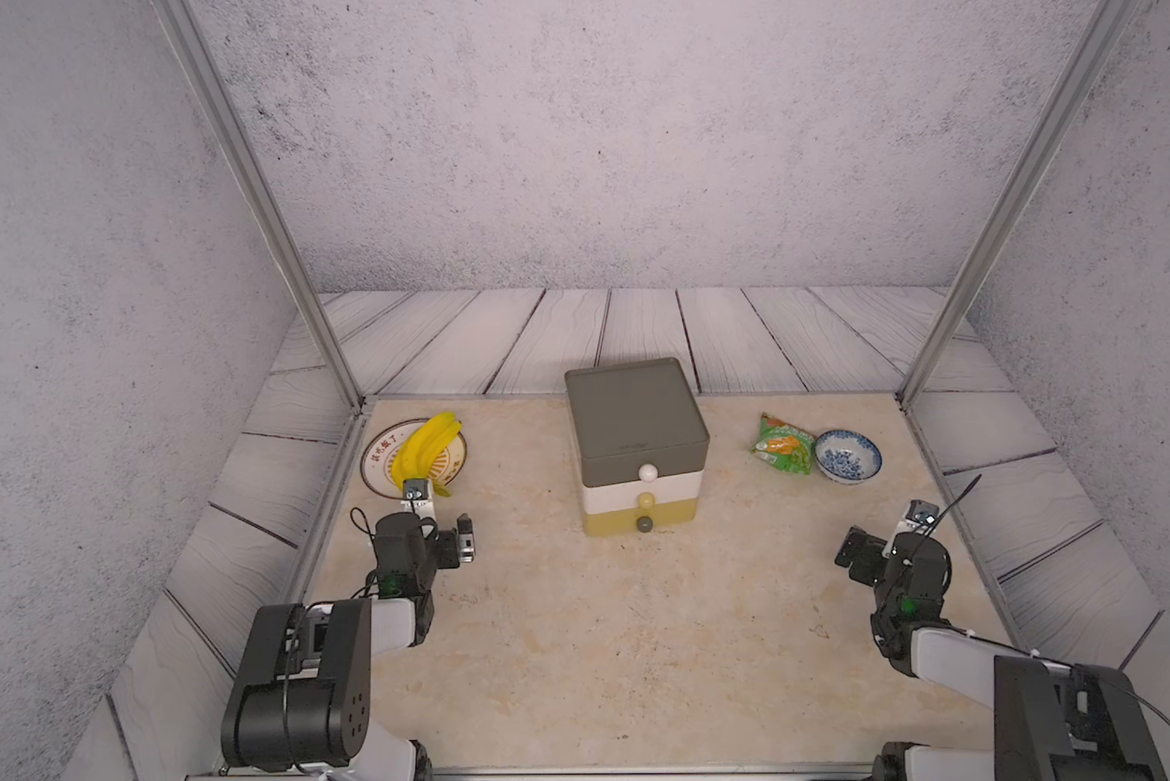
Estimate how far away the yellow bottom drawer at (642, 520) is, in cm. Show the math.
True span ≈ 19.5 cm
Opposite edges: (586, 527), (697, 512)
Span in pixels = √((697 - 586)² + (527 - 512)²) = 112 px
Focal length ≈ 590 px
Distance from the camera = focal length · true span / span in pixels = 590 · 19.5 / 112 = 102.7 cm
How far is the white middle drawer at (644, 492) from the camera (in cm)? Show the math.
True span ≈ 20.1 cm
Opposite edges: (582, 500), (705, 484)
Span in pixels = √((705 - 582)² + (500 - 484)²) = 124 px
Distance from the camera = focal length · true span / span in pixels = 590 · 20.1 / 124 = 95.6 cm
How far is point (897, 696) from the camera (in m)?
0.850
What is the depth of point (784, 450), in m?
1.085
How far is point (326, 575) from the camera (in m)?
0.981
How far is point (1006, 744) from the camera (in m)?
0.463
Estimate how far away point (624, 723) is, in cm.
82.6
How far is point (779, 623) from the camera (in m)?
0.918
